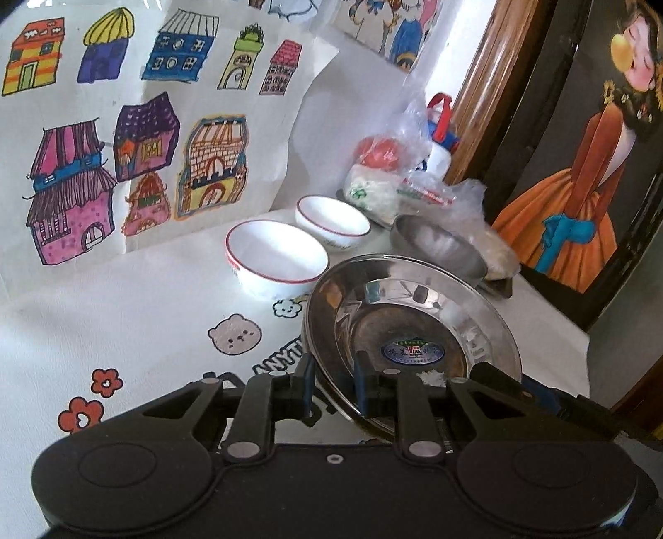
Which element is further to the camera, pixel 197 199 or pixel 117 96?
pixel 197 199

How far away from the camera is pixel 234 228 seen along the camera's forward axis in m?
0.251

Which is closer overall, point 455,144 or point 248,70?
point 248,70

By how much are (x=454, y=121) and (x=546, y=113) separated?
0.365 m

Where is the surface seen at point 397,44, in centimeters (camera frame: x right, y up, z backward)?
(9.5, 35.7, -35.1)

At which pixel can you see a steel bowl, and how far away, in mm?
[439, 247], 374 mm

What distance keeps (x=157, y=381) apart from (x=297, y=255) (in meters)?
0.165

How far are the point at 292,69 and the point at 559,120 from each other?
75.9 cm

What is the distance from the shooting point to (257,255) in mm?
276

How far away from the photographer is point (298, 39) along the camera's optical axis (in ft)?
0.760

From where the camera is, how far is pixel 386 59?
0.358 meters

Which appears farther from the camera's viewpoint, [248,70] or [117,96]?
[248,70]

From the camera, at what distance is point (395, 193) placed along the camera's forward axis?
1.312ft

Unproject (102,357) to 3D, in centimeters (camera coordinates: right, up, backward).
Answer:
(-14.8, -4.6, -15.5)

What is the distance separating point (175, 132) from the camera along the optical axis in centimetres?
20.9

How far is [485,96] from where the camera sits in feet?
1.462

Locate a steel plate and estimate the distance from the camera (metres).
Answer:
[414,328], 0.219 metres

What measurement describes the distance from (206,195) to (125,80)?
0.473 feet

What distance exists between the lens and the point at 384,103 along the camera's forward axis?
430 millimetres
